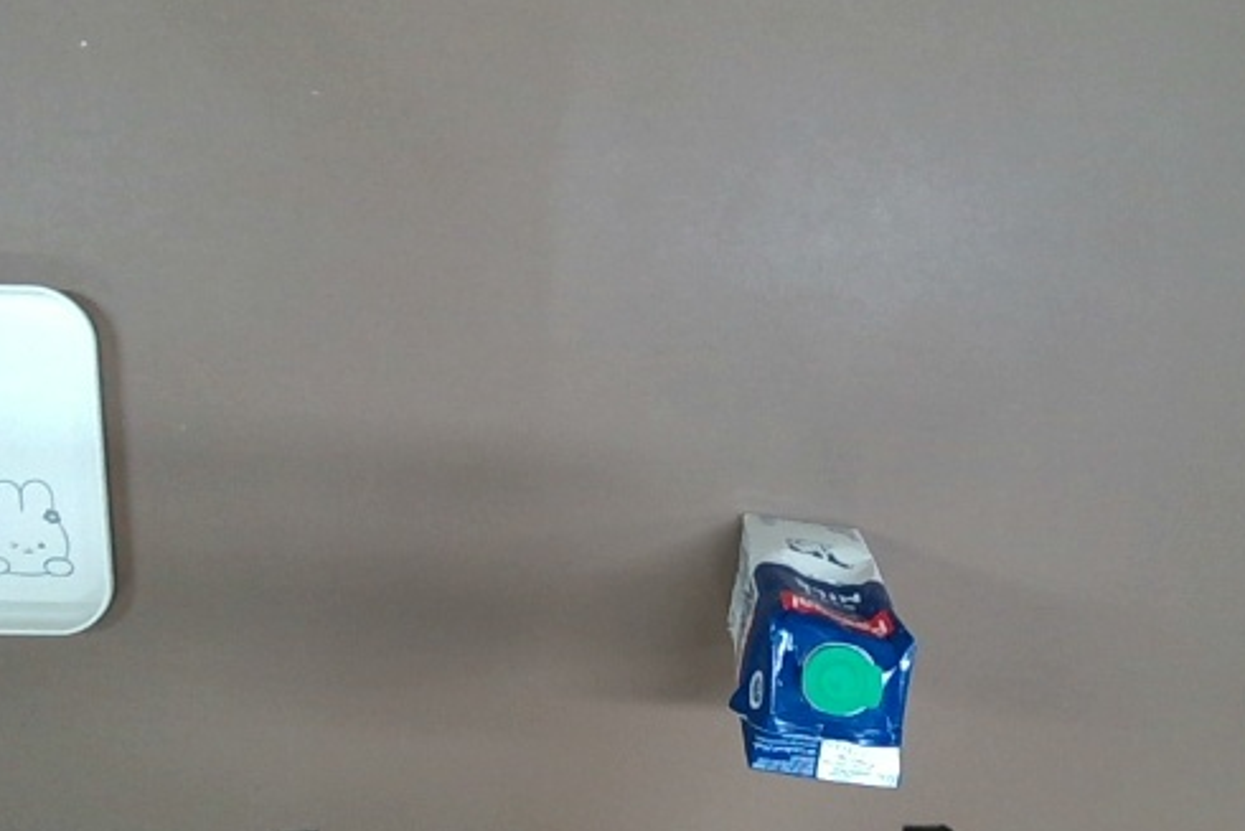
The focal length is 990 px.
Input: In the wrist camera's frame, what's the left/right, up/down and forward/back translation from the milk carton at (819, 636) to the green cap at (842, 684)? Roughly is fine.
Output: 1 centimeter to the right, then 2 centimeters down, then 1 centimeter back
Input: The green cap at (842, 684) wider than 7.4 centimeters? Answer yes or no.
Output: no
